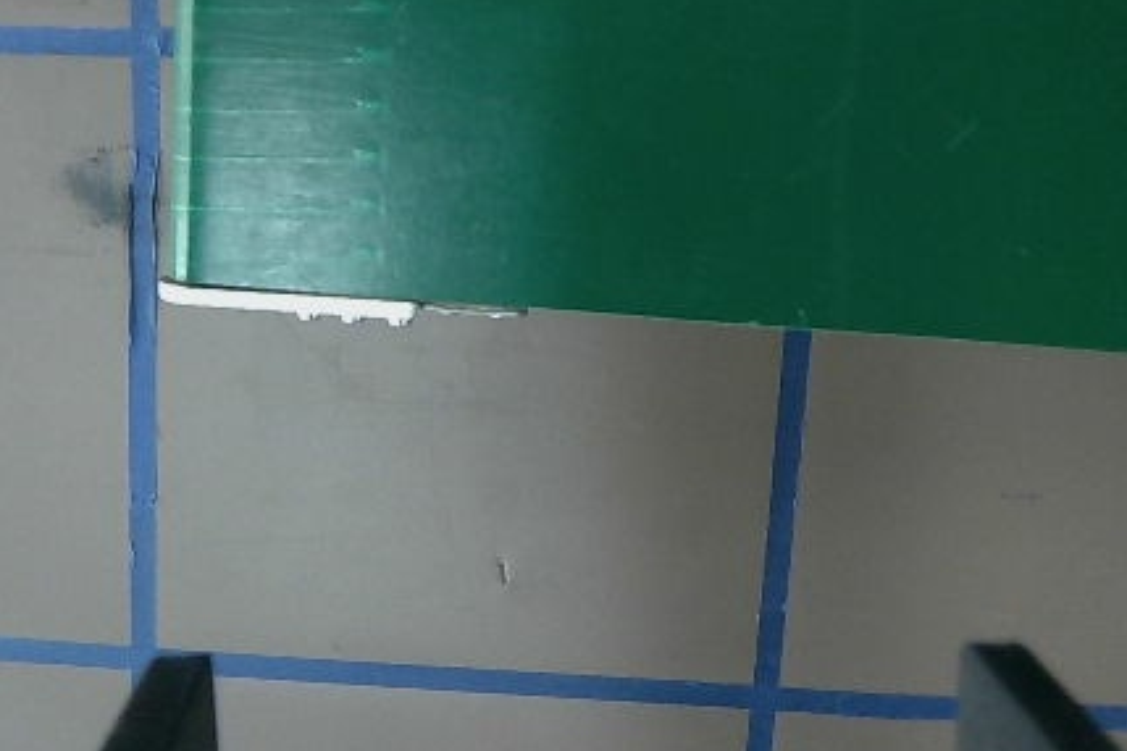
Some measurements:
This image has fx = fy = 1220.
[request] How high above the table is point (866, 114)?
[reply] It's 67 mm up.
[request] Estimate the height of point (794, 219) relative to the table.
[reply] It's 68 mm up.
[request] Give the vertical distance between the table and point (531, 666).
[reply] It's 0 mm up.
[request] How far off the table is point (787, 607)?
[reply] Its height is 0 mm.
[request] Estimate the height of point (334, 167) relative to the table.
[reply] Its height is 69 mm.
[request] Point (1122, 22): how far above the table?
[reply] It's 67 mm up.
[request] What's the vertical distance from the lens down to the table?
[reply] The camera is at 437 mm.
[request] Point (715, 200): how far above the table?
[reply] Its height is 68 mm.
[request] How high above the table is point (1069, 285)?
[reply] It's 69 mm up.
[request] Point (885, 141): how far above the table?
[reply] Its height is 68 mm.
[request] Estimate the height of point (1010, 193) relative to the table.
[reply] It's 68 mm up.
